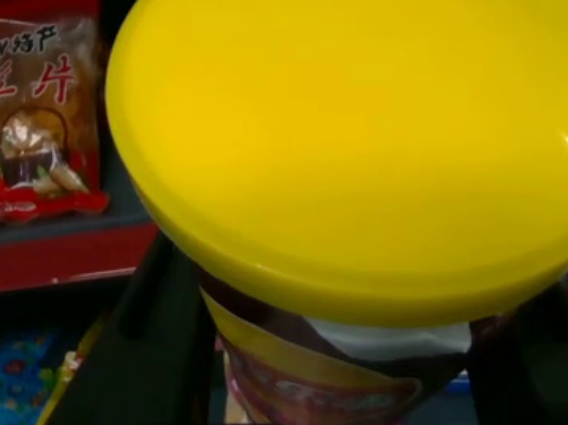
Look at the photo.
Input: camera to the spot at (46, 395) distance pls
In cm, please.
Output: Close to 75.5 centimetres.
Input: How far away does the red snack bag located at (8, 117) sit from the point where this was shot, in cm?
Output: Estimated at 43.4 centimetres.
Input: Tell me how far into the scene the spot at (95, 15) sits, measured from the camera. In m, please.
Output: I'd estimate 0.492 metres.
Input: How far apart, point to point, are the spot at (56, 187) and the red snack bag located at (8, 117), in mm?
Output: roughly 80 millimetres
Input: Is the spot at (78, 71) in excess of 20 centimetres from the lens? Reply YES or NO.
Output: YES
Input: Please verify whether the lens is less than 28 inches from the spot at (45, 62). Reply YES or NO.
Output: YES
